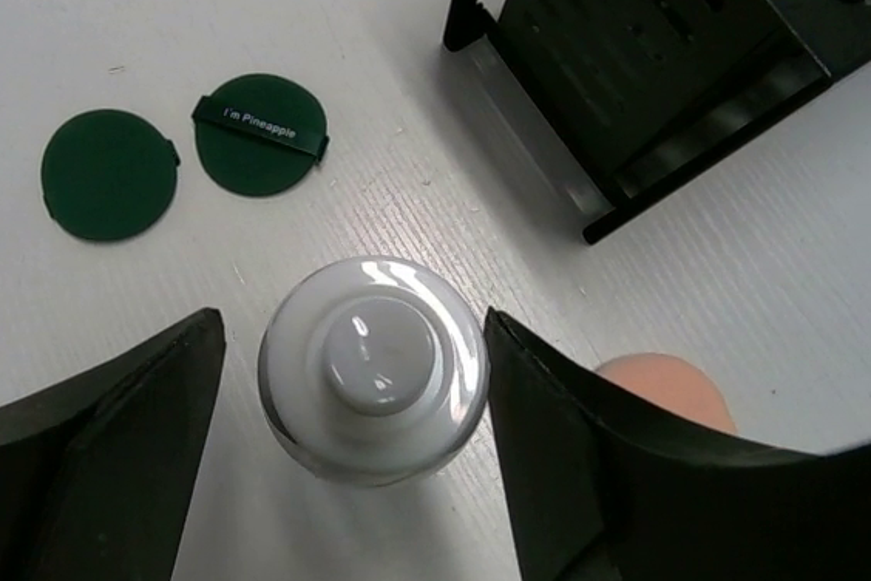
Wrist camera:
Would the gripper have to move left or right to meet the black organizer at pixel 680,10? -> right
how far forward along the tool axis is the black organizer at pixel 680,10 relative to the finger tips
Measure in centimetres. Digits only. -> 5.9
